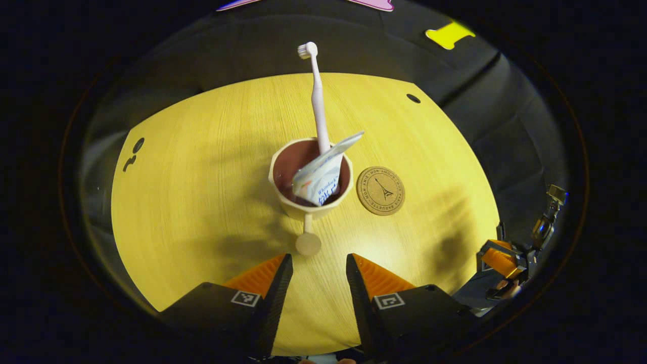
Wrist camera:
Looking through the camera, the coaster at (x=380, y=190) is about 10.3 in away.
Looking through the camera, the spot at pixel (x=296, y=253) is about 8.1 in away.
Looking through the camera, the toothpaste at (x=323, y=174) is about 4.4 in away.
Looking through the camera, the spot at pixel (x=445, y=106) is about 21.2 in away.
